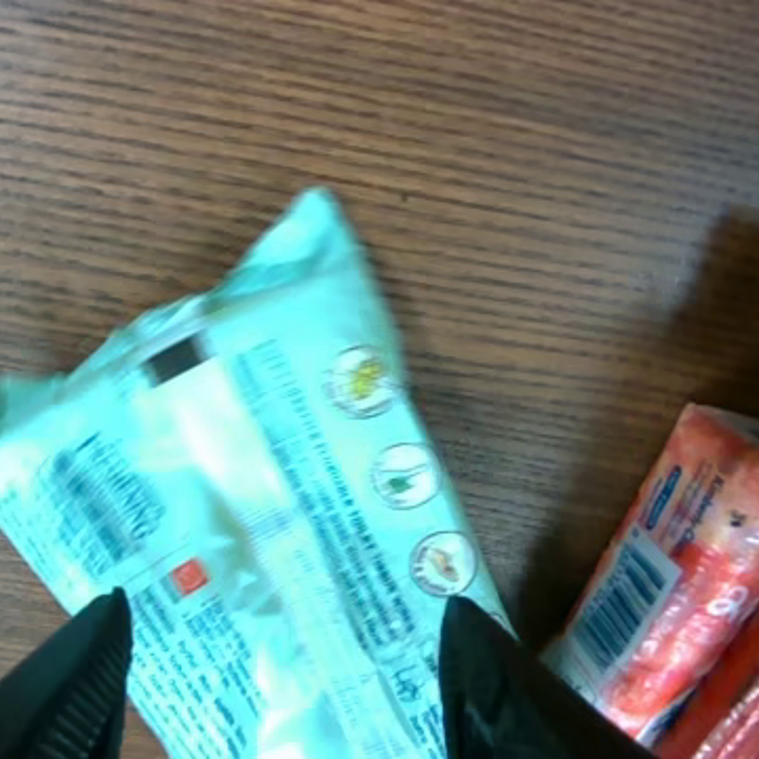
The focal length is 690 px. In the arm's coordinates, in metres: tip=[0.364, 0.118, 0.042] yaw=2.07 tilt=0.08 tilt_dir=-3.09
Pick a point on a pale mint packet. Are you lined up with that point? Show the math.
Pale mint packet: pixel (247, 490)
Going straight down, the gripper lands at: (278, 506)
Offset right in the image ≈ -0.005 m
Offset up in the image ≈ 0.003 m
Image right, in the arm's axes = (cos(yaw), sin(yaw)) = (cos(2.07), sin(2.07)) = (-0.479, 0.878)
Image up, in the arm's axes = (-sin(yaw), cos(yaw)) = (-0.878, -0.479)
Move = offset right × image right + offset up × image up = -0.005 × (-0.479, 0.878) + 0.003 × (-0.878, -0.479) = (0.000, -0.006) m
Goal = tip + move = (0.364, 0.118) + (0.000, -0.006) = (0.364, 0.112) m
Distance to move = √(0.000² + (-0.006)²) = 0.006 m
Lined up (within 0.02 m)? 0.006 < 0.02, so yes
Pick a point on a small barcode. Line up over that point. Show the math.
Small barcode: pixel (91, 507)
Going straight down, the gripper lands at: (278, 506)
Offset right in the image ≈ -0.034 m
Offset up in the image ≈ 0.000 m
Image right, in the arm's axes = (cos(yaw), sin(yaw)) = (cos(2.07), sin(2.07)) = (-0.479, 0.878)
Image up, in the arm's axes = (-sin(yaw), cos(yaw)) = (-0.878, -0.479)
Move = offset right × image right + offset up × image up = -0.034 × (-0.479, 0.878) + 0.000 × (-0.878, -0.479) = (0.016, -0.030) m
Goal = tip + move = (0.364, 0.118) + (0.016, -0.030) = (0.380, 0.088) m
Distance to move = √(0.016² + (-0.030)²) = 0.034 m
Already lined up (within 0.02 m)? 0.034 ≥ 0.02, so no
